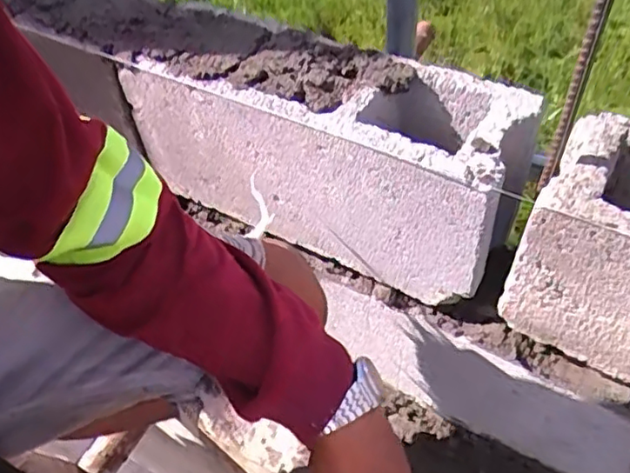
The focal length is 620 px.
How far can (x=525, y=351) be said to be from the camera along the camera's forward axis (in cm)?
62.0

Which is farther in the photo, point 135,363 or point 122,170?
point 135,363

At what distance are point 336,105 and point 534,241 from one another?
0.202 m

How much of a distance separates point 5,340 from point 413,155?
0.344m

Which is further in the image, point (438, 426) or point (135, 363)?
point (438, 426)

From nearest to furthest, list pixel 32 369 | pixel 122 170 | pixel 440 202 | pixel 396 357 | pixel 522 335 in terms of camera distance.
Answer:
pixel 122 170, pixel 32 369, pixel 440 202, pixel 522 335, pixel 396 357

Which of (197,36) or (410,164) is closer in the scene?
(410,164)

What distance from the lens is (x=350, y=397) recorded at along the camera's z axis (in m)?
0.429

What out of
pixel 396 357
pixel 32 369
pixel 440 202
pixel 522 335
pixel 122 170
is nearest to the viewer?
pixel 122 170

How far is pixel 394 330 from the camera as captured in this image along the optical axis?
2.354 ft

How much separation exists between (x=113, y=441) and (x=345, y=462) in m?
0.476

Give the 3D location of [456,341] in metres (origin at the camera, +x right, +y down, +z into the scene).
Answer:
(0.150, 0.111, 0.661)

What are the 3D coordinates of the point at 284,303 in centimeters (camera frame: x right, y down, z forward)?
(-2.2, 4.7, 44.4)

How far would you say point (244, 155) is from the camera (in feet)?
2.041

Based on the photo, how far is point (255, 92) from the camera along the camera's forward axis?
1.875ft

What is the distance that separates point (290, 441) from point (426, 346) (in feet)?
0.812

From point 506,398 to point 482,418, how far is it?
0.078 metres

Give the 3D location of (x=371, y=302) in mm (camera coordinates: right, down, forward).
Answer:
(64, 73, 696)

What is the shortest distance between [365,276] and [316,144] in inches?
7.24

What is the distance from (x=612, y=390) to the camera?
0.592 meters

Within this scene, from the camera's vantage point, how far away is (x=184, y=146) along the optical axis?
67.5cm

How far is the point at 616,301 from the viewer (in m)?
0.494

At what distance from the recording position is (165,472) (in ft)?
4.084
